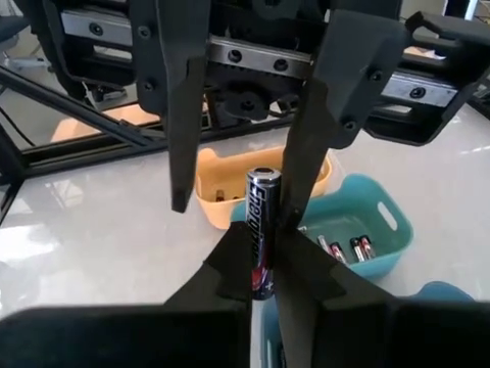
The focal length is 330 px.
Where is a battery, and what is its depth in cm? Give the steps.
Pixel: (263, 177)
Edge pixels: (263, 168), (263, 300)
Apparent span = 300 − 168 = 132 px
Physical span ≈ 4.3 cm
Depth = focal length × physical span / apparent span = 330 × 4.3 / 132 = 10.8 cm
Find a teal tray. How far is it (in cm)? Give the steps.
Pixel: (356, 211)
Edge pixels: (342, 247), (384, 189)
Apparent span = √((384 − 342)² + (247 − 189)²) = 72 px
Physical span ≈ 7.5 cm
Depth = focal length × physical span / apparent span = 330 × 7.5 / 72 = 34.4 cm
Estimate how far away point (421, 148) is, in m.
0.453
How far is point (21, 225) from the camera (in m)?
0.477
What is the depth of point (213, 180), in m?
0.433
